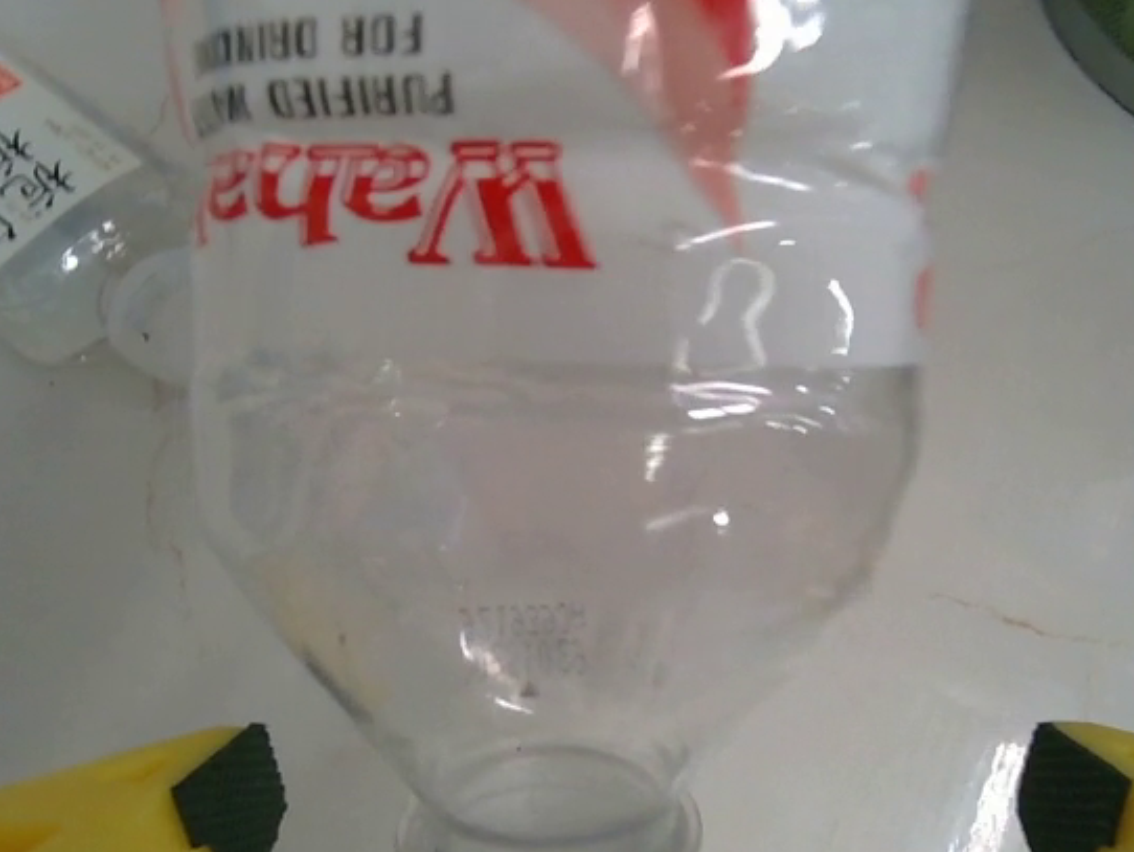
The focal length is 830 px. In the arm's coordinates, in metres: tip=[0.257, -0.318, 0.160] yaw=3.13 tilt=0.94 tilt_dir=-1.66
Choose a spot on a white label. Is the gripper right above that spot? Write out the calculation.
White label: at (36, 158)
Going straight down, the gripper lands at: (588, 839)
Error right in the picture ≈ -0.166 m
Error up in the picture ≈ 0.175 m
Picture right, in the arm's axes = (cos(yaw), sin(yaw)) = (cos(3.13), sin(3.13)) = (-1.000, 0.012)
Picture up, in the arm's axes = (-sin(yaw), cos(yaw)) = (-0.012, -1.000)
Move = error right × picture right + error up × picture up = -0.166 × (-1.000, 0.012) + 0.175 × (-0.012, -1.000) = (0.164, -0.177) m
Target = tip + move = (0.257, -0.318) + (0.164, -0.177) = (0.421, -0.495) m
Distance to move = √(0.164² + (-0.177)²) = 0.241 m
Lined up (within 0.02 m)? 0.241 ≥ 0.02, so no
